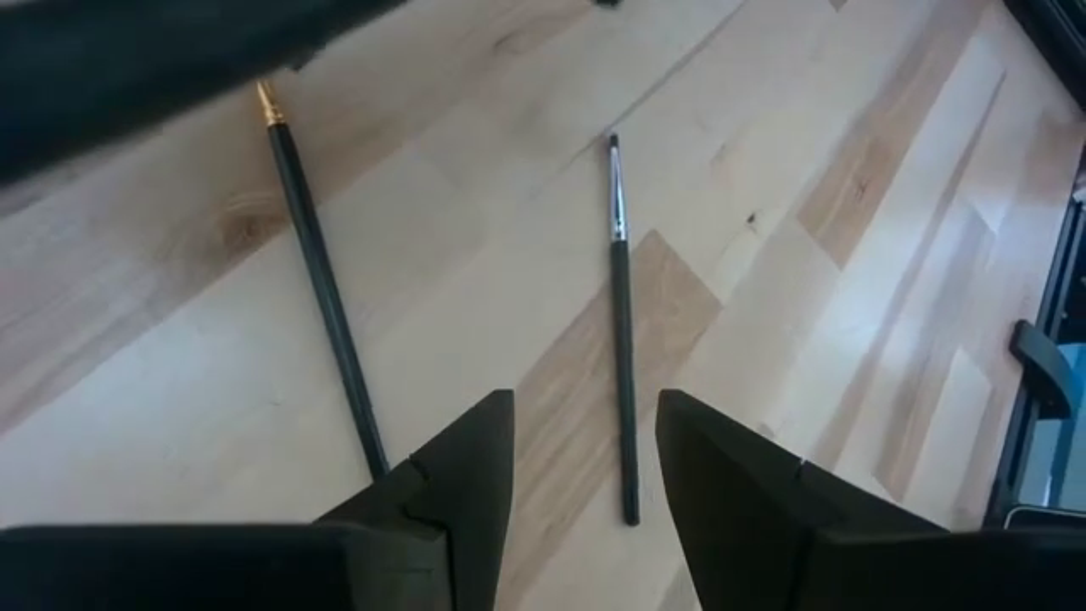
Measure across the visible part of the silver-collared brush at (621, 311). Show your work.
Real size ≈ 15.7 cm
Opposite edges: (614, 133), (630, 524)
Size in the image = √((630 - 614)² + (524 - 133)²) = 391 px
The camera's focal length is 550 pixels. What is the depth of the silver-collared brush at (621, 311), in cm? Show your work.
Depth = focal length · real size / size in the image = 550 · 15.7 / 391 = 22.1 cm
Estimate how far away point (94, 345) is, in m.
0.143
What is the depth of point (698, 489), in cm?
8.6
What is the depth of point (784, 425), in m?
0.237
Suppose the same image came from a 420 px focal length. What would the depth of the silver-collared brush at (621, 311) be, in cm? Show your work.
Depth = focal length · real size / size in the image = 420 · 15.7 / 391 = 16.9 cm
